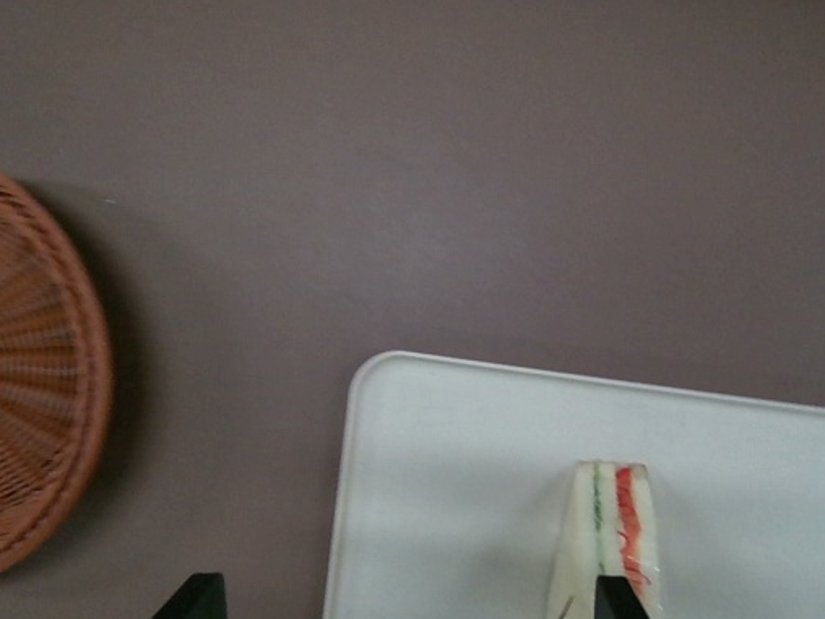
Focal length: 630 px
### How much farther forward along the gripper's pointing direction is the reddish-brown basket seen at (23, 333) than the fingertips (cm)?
27.7

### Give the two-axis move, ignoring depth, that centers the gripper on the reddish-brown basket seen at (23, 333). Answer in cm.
28.7 left, then 4.0 up

